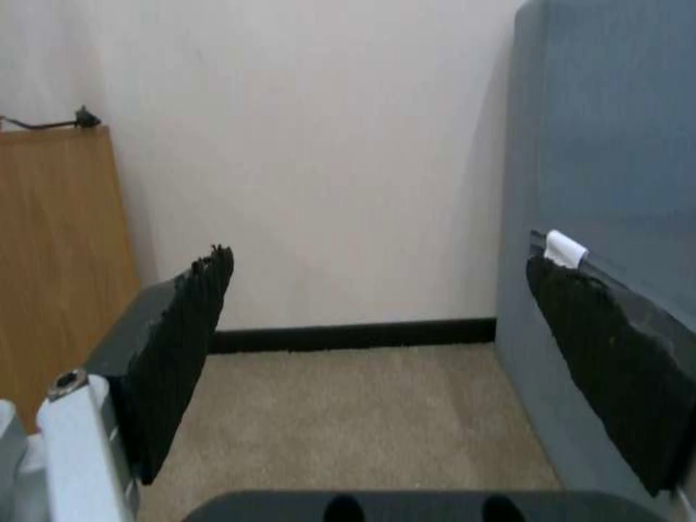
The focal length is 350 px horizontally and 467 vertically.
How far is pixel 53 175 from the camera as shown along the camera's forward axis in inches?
22.71

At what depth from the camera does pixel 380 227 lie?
835 mm

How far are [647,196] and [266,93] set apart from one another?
0.732m

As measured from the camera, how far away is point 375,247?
849mm

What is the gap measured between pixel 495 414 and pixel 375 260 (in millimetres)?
359

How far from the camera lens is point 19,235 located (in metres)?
0.519

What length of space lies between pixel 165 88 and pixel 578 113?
815mm

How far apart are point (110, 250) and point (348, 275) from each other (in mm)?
505

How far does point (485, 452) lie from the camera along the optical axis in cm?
62.8

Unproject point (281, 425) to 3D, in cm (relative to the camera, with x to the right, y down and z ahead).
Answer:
(-13.3, 24.6, 70.0)

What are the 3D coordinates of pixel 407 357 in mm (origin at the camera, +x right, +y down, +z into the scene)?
(142, 178, 865)

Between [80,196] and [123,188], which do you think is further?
[123,188]

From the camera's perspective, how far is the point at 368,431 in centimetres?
68.0

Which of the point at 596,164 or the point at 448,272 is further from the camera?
the point at 448,272

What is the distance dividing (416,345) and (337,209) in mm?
330

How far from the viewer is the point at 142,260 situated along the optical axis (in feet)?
2.813

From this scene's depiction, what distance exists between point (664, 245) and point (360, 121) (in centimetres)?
54.4

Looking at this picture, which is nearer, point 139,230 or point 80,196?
point 80,196

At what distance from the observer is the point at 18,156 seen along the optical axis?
1.708ft

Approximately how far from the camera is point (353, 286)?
0.874 metres

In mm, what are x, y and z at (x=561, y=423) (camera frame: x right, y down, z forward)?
(328, 189, 543)
